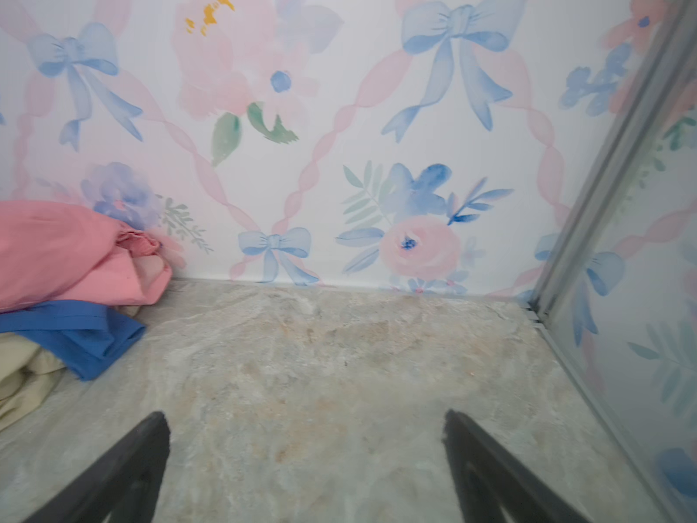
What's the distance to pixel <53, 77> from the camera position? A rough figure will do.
40 centimetres

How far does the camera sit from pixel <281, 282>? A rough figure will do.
60 centimetres

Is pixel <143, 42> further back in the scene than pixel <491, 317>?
No

